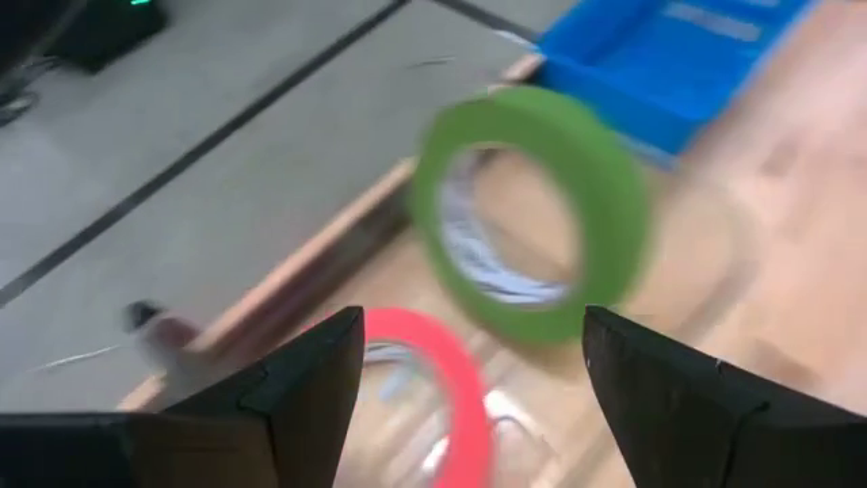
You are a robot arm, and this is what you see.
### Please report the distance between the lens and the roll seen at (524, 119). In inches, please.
6.6 inches.

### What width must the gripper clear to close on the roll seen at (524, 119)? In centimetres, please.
11.1 centimetres.

